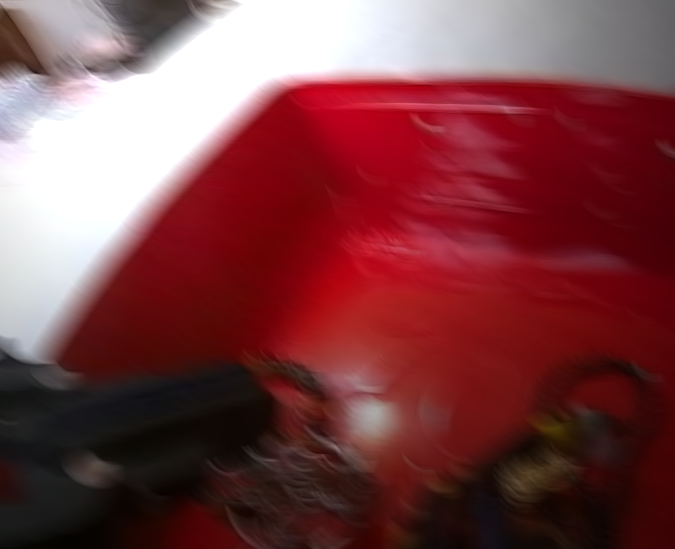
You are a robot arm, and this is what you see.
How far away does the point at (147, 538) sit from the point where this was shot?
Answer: 0.188 m
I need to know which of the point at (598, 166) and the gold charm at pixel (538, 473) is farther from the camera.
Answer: the point at (598, 166)
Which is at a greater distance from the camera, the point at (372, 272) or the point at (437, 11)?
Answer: the point at (437, 11)
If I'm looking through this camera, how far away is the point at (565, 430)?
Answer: 0.139 m
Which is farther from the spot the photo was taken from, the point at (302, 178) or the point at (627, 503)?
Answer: the point at (302, 178)
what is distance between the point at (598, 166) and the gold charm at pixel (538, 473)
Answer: 0.124 m
